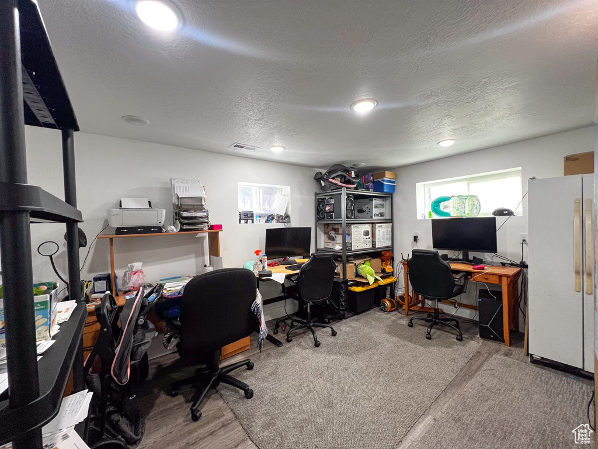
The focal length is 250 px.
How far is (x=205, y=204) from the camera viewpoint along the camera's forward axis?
2725 mm

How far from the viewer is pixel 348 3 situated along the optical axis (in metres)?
1.07

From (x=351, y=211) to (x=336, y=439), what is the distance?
9.38 feet

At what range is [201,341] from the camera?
1775mm

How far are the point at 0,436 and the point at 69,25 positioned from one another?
1.59 metres

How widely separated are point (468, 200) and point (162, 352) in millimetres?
4261

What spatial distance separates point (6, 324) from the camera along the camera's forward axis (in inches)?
12.3

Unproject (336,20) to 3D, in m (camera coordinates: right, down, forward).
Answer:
(0.17, -0.95, 1.15)

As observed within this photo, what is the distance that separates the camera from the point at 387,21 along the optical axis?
1160 mm

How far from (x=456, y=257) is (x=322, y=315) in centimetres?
207

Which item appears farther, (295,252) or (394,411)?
(295,252)

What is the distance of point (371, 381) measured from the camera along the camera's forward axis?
215 cm

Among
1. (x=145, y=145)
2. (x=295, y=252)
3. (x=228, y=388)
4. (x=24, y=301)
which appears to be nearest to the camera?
(x=24, y=301)

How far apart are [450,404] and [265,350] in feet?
5.64

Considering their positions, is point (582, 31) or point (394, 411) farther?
point (394, 411)

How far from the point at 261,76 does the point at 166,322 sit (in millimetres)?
1863

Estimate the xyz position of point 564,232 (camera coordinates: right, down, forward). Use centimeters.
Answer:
(237, 8, 222)

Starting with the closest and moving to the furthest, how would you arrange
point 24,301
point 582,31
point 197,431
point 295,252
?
1. point 24,301
2. point 582,31
3. point 197,431
4. point 295,252

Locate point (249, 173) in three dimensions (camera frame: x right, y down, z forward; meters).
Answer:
(-0.70, -0.71, 3.47)

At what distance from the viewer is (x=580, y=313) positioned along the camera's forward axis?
2.14m

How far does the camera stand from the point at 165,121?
7.19 feet

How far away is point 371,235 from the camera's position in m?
4.11

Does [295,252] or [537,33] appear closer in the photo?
[537,33]
